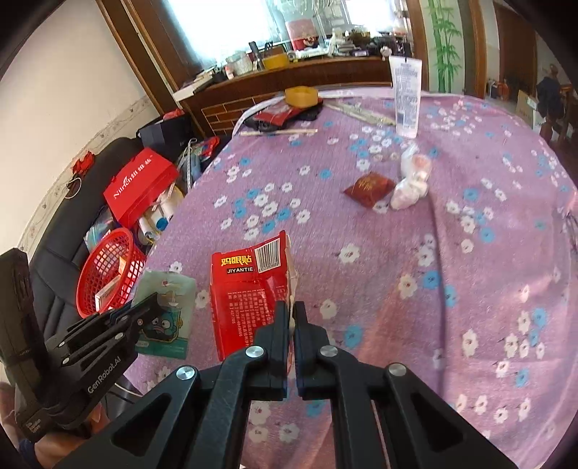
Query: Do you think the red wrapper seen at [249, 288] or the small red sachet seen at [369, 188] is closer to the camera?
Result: Measured from the camera, the closer of the red wrapper seen at [249, 288] and the small red sachet seen at [369, 188] is the red wrapper.
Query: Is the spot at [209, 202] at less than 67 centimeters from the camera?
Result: yes
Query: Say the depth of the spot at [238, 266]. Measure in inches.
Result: Seen from the camera, the spot at [238, 266] lies at a depth of 5.8 inches.
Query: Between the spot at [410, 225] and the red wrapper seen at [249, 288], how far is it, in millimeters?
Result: The red wrapper seen at [249, 288] and the spot at [410, 225] sit about 209 millimeters from each other.
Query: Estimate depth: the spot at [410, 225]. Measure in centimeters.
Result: From the viewpoint of this photo, the spot at [410, 225] is 23.9 centimeters away.
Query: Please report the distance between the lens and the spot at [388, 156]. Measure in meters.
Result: The spot at [388, 156] is at a depth of 0.317 meters.
